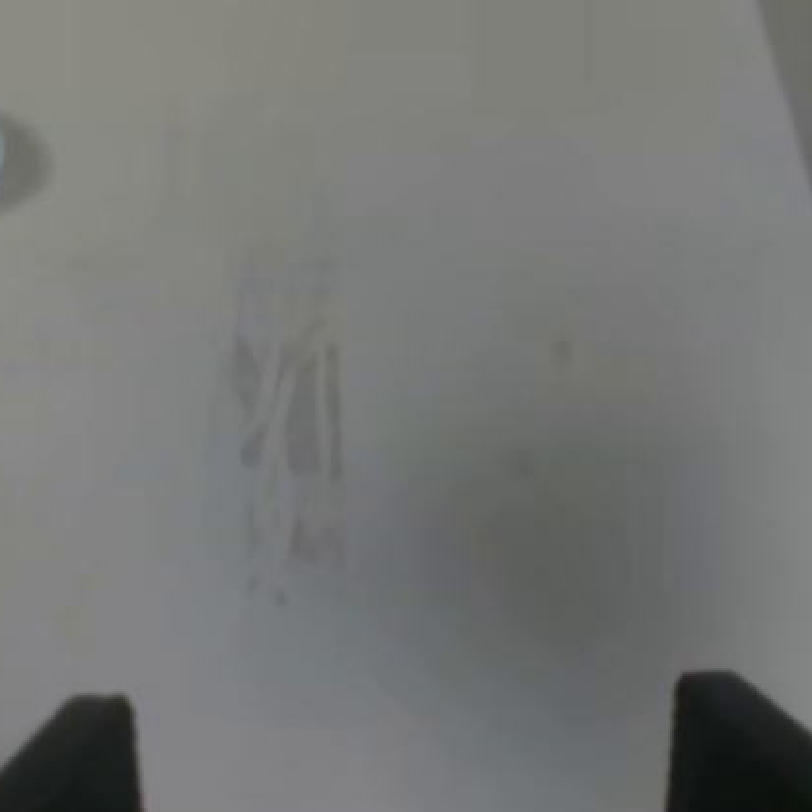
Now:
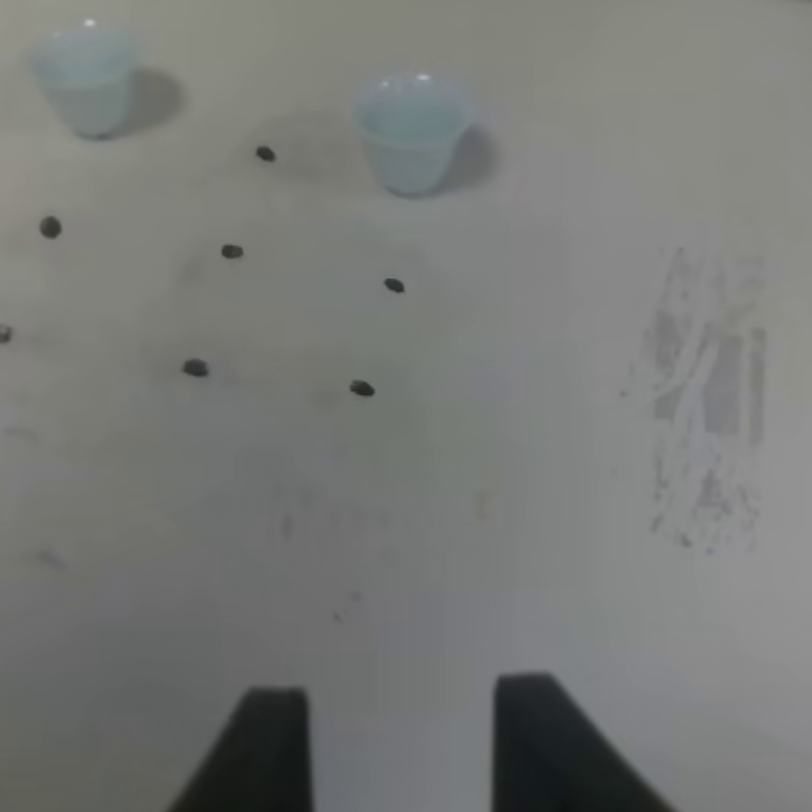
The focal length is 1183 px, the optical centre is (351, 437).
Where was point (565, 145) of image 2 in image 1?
[119, 132]
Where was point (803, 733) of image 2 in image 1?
[394, 778]
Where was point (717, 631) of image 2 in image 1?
[315, 692]
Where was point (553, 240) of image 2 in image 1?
[120, 261]
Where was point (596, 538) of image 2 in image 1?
[197, 616]
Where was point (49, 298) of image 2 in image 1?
out of view
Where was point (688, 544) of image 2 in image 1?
[283, 602]
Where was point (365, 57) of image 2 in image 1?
out of view
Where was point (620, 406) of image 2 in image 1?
[207, 457]
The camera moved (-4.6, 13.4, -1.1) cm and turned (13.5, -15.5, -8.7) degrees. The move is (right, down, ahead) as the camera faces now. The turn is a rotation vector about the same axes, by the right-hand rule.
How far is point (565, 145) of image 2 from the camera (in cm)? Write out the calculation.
Match in image 1: (119, 132)
Lens distortion: small
With the camera's turn undone = (119, 132) rotated by (-13.5, 15.5, 8.7) degrees = (470, 414)
Disparity in y = 414 - 145 = 269 px
Pixels from centre = 414 - 437 = -23 px
Depth = (focal length * move down - pixels from centre * move ahead) / disparity = (1183 * 13.4 - (-23) * (-1.1)) / 269 = (15852.2 - 25.3) / 269 = 15826.9 / 269 = 58.8 cm
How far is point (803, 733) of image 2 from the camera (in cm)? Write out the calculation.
Match in image 1: (394, 778)
Lens distortion: small
With the camera's turn undone = (394, 778) rotated by (-13.5, 15.5, 8.7) degrees = (664, 1163)
Disparity in y = 1163 - 733 = 430 px
Pixels from centre = 1163 - 437 = 726 px
Depth = (focal length * move down - pixels from centre * move ahead) / disparity = (1183 * 13.4 - 726 * (-1.1)) / 430 = (15852.2 - (-798.6)) / 430 = 16650.8 / 430 = 38.7 cm
